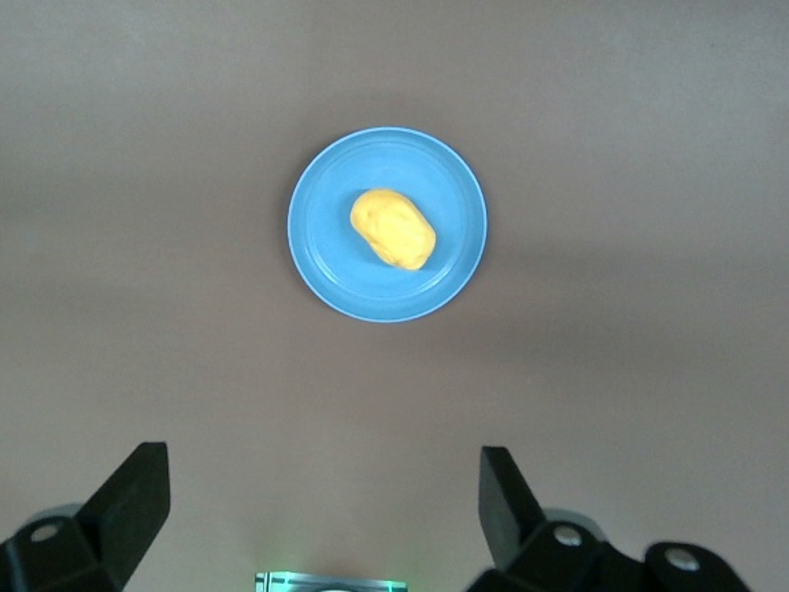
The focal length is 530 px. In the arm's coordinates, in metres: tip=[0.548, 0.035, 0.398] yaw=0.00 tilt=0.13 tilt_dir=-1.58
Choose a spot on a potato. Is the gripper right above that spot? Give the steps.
Potato: pixel (385, 218)
Going straight down, the gripper lands at: (349, 229)
Offset right in the picture ≈ 0.035 m
Offset up in the picture ≈ 0.018 m
Picture right, in the arm's axes = (cos(yaw), sin(yaw)) = (cos(0.00), sin(0.00)) = (1.000, 0.000)
Picture up, in the arm's axes = (-sin(yaw), cos(yaw)) = (0.000, 1.000)
Move = offset right · picture right + offset up · picture up = 0.035 · (1.000, 0.000) + 0.018 · (0.000, 1.000) = (0.035, 0.018) m
Target = tip + move = (0.548, 0.035) + (0.035, 0.018) = (0.583, 0.053) m
Length of the move = √(0.035² + 0.018²) = 0.039 m
Lined up (within 0.02 m)? 0.039 ≥ 0.02, so no
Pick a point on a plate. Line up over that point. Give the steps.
Plate: pixel (407, 161)
Going straight down, the gripper lands at: (349, 229)
Offset right in the picture ≈ 0.059 m
Offset up in the picture ≈ 0.068 m
Picture right, in the arm's axes = (cos(yaw), sin(yaw)) = (cos(0.00), sin(0.00)) = (1.000, 0.000)
Picture up, in the arm's axes = (-sin(yaw), cos(yaw)) = (0.000, 1.000)
Move = offset right · picture right + offset up · picture up = 0.059 · (1.000, 0.000) + 0.068 · (0.000, 1.000) = (0.059, 0.068) m
Target = tip + move = (0.548, 0.035) + (0.059, 0.068) = (0.607, 0.103) m
Length of the move = √(0.059² + 0.068²) = 0.090 m
Lined up before the move (within 0.02 m)? 0.090 ≥ 0.02, so no
